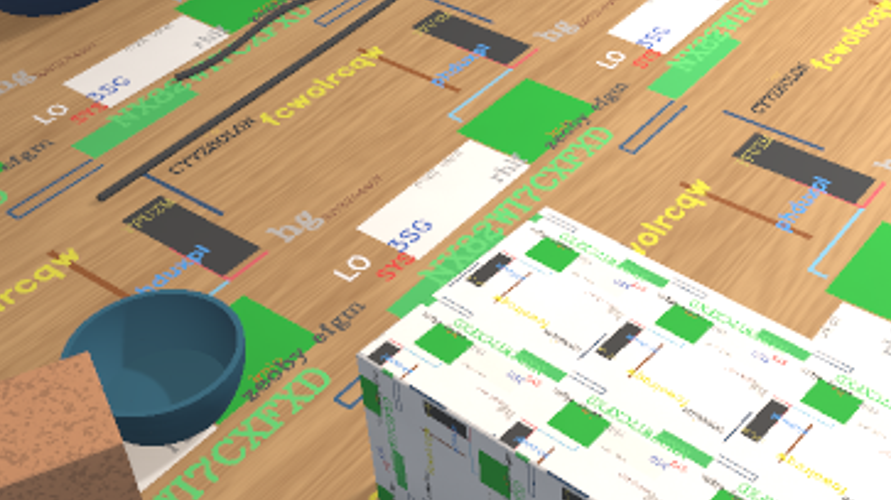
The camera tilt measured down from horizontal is 41°.
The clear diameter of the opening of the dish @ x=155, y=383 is 70 millimetres.
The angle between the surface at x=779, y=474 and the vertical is 90°.
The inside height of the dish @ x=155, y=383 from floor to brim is 27 millimetres.
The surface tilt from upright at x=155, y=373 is 90°.
